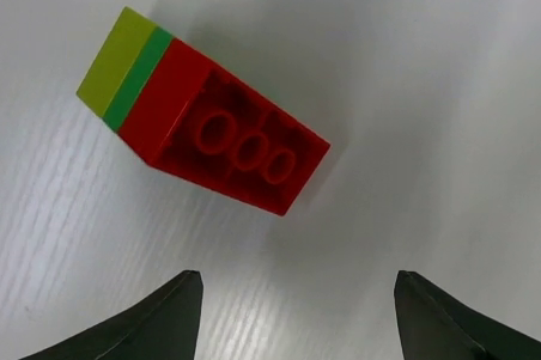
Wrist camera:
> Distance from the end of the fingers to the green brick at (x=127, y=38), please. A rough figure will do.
9 centimetres
